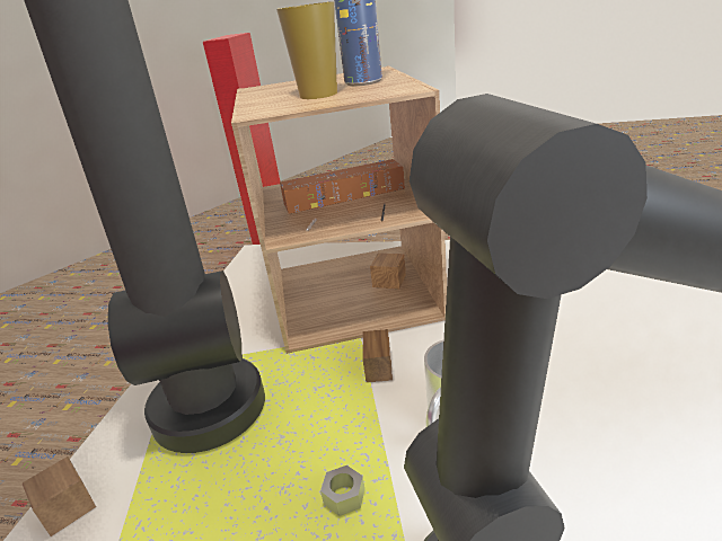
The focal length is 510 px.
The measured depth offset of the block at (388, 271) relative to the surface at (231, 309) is nine inches.
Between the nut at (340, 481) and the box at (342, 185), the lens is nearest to the nut.
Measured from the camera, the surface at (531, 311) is ten inches away.
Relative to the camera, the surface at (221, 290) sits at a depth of twenty-two inches.
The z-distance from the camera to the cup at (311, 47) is twenty-four inches.
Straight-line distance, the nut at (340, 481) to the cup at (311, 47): nineteen inches.
